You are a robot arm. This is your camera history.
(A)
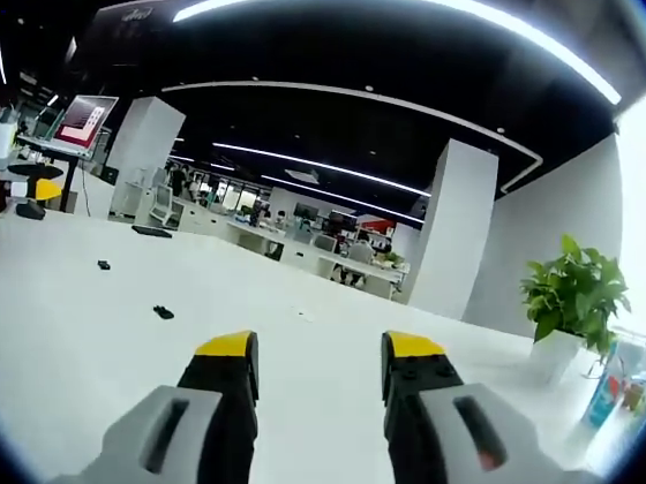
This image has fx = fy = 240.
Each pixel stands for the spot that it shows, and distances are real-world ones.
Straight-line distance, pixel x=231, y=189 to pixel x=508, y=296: 4.51 m.
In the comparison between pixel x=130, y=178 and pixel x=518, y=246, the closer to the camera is pixel x=518, y=246.
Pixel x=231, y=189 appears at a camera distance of 4.12 m.
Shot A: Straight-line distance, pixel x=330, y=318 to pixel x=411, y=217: 3.95 m.
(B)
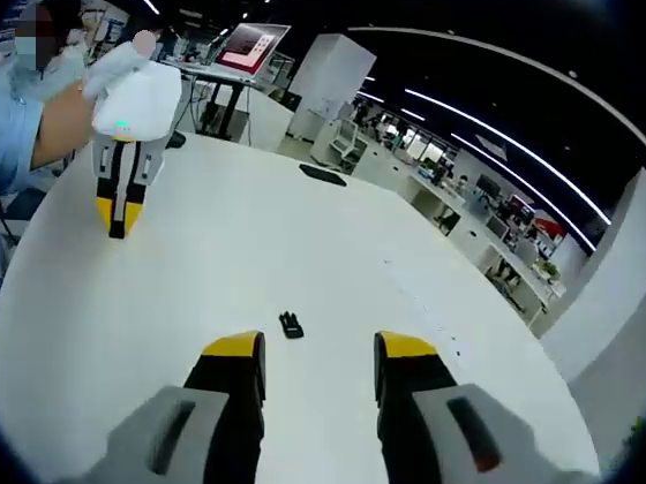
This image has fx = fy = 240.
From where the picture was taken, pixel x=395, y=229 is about 0.66 m away.
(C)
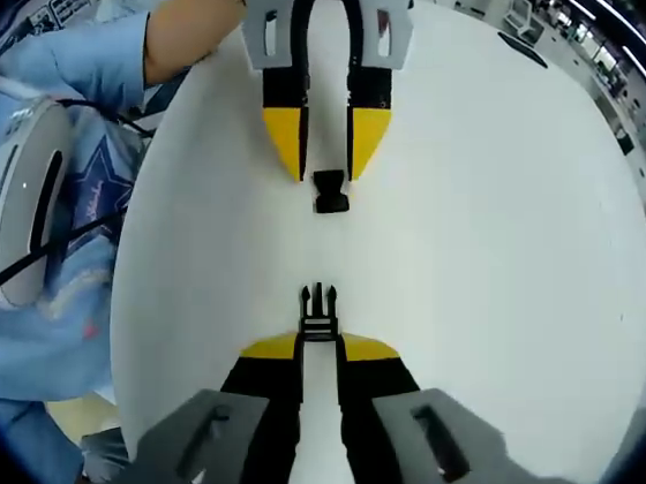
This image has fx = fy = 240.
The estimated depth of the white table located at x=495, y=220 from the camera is 0.15 m.
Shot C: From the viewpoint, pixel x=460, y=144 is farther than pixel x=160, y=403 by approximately 0.06 m.
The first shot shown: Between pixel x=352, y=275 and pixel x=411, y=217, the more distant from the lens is pixel x=352, y=275.
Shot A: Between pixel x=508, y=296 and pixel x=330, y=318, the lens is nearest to pixel x=330, y=318.
